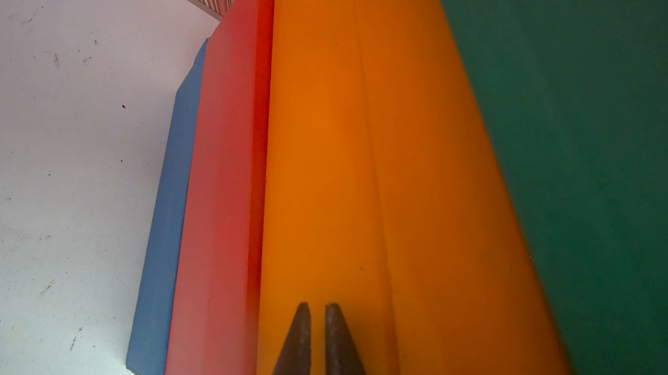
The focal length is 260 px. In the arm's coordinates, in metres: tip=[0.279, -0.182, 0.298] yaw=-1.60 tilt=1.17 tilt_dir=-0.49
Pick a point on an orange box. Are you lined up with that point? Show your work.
Orange box: pixel (344, 145)
Where the gripper would land if it went straight down: (232, 318)
Offset right in the image ≈ 0.001 m
Offset up in the image ≈ 0.064 m
Image right, in the arm's axes = (cos(yaw), sin(yaw)) = (cos(-1.60), sin(-1.60)) = (-0.029, -1.000)
Image up, in the arm's axes = (-sin(yaw), cos(yaw)) = (1.000, -0.029)
Move = offset right × image right + offset up × image up = 0.001 × (-0.029, -1.000) + 0.064 × (1.000, -0.029) = (0.064, -0.003) m
Target = tip + move = (0.279, -0.182) + (0.064, -0.003) = (0.343, -0.185) m
Length of the move = √(0.064² + (-0.003)²) = 0.064 m
Lined up (within 0.02 m)? 0.064 ≥ 0.02, so no
